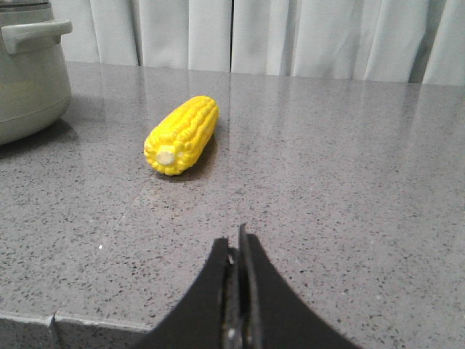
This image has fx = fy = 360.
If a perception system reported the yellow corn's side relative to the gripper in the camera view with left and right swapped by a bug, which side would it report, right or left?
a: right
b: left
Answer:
a
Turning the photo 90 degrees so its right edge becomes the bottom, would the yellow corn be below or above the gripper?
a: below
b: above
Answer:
b
